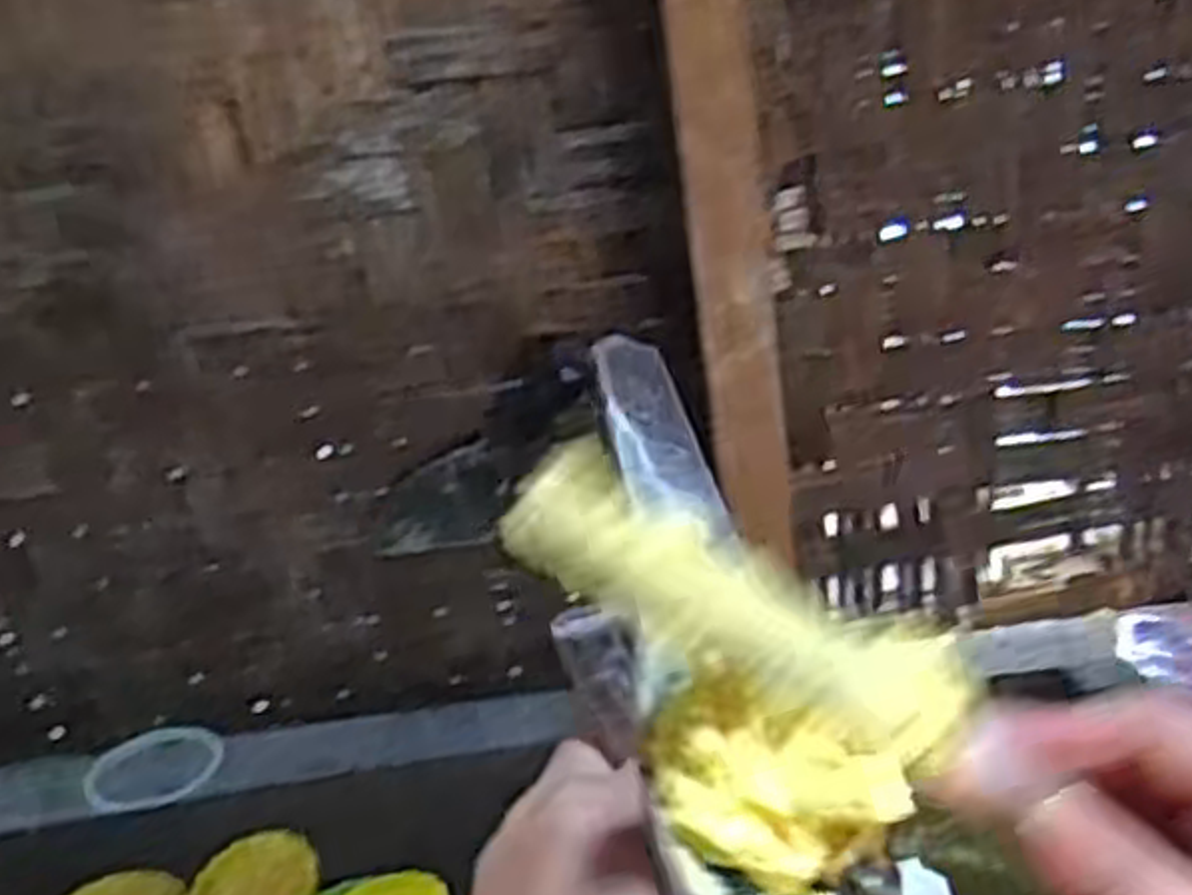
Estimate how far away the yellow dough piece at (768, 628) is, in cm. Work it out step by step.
Edge pixels: (521, 485), (962, 733)
Physical size: about 10.6 cm
Apparent size = sqrt((962 - 521)^2 + (733 - 485)^2) = 506 px
Focal length: about 1340 px
Distance = focal length * physical size / apparent size = 1340 * 10.6 / 506 = 28.1 cm
